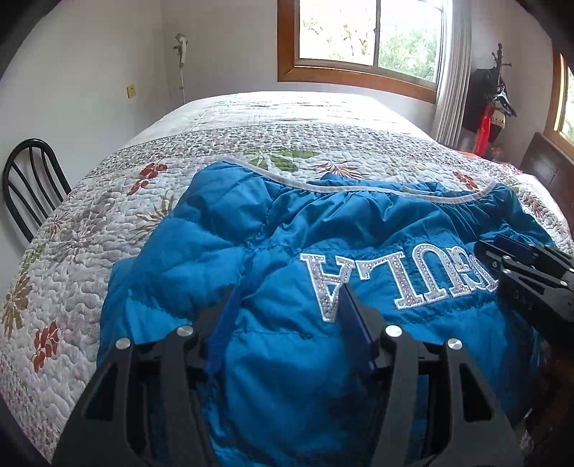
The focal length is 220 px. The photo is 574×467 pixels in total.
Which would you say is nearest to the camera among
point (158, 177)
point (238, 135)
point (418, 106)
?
point (158, 177)

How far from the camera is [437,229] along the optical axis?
15.8 centimetres

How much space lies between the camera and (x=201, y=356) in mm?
65

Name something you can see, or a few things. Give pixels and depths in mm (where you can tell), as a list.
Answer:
- silvery sparkly stitched lettering [404,283]: 118 mm
- black metal chair [29,180]
- white floral quilted bedspread [118,201]: 279 mm
- wood-framed window [359,40]
- grey curtain [452,83]

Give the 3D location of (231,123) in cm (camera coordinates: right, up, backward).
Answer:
(-15.4, 30.2, -52.3)

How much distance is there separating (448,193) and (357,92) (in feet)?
5.831

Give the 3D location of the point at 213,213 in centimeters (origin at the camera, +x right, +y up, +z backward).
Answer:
(-5.1, 1.5, -14.6)

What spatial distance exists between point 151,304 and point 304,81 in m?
1.892

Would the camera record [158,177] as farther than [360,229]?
Yes

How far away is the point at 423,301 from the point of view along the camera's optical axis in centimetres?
10.6

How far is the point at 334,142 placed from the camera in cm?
39.3

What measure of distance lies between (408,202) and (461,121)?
7.340 feet

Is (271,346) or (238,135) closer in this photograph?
(271,346)

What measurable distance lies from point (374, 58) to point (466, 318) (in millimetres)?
2132

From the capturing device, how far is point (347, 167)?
12.67 inches

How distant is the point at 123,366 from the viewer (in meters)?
0.048

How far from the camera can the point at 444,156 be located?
38.5cm

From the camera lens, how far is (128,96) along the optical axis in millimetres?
964
